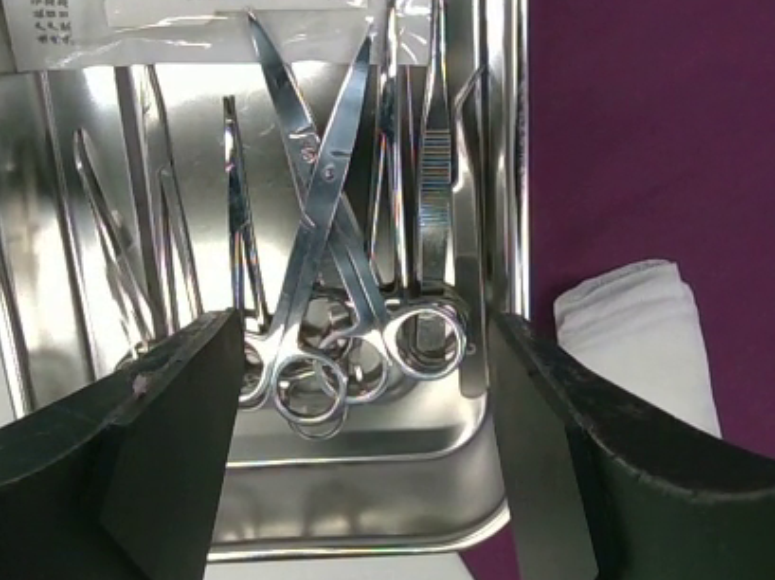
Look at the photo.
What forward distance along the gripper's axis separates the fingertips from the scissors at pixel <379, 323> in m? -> 0.058
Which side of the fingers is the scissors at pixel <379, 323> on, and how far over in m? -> right by 0.002
